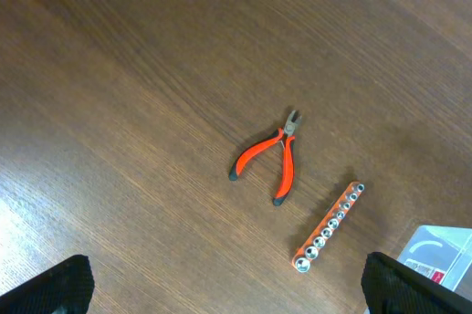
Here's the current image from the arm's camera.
In pixel coordinates with the origin at the top-left and y increasing downward, which has the smaller y value: the orange socket rail at (307, 254) or the pliers at (260, 146)?
the pliers

If a scanner read this picture from top to bottom, which of the pliers at (260, 146) or the orange socket rail at (307, 254) would get scanned last?
the orange socket rail

Which side of the image has the orange socket rail at (307, 254) in it, right or left?
right

From the camera's view, which side of the orange socket rail at (307, 254), left or right, is nearer to the gripper?
left

